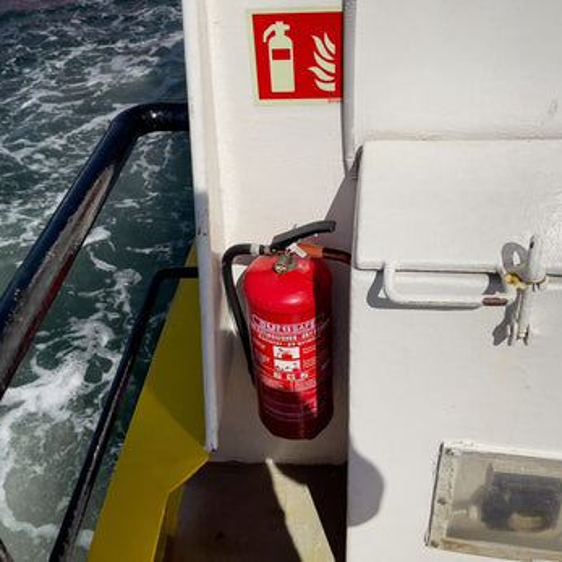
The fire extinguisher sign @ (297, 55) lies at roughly 202 centimeters from the camera.
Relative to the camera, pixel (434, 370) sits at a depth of 185 centimeters.
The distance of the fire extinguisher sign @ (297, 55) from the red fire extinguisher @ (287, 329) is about 57 centimeters.
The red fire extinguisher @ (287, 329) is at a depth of 213 centimeters.
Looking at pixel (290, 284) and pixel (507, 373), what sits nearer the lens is pixel (507, 373).
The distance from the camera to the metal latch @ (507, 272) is 173 centimeters.
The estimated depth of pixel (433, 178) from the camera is 191 centimeters.
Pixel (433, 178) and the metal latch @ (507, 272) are 28 centimeters apart.
